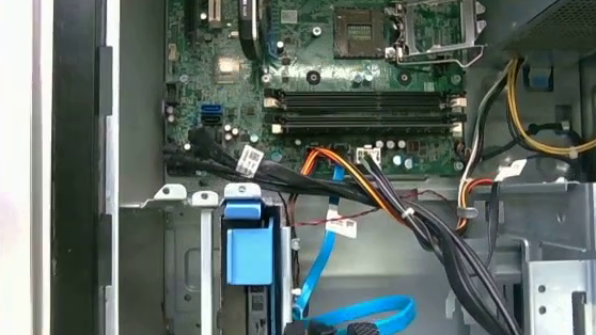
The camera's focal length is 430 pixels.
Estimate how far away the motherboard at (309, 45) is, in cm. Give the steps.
Physical size ≈ 24.4 cm
Endpoints: (166, 44), (476, 48)
Size in the image = √((476 − 166)² + (48 − 44)²) = 310 px
Depth = focal length × physical size ÷ size in the image = 430 × 24.4 ÷ 310 = 33.8 cm
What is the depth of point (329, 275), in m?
0.359
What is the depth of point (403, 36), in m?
0.344
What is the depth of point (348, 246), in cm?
36.1
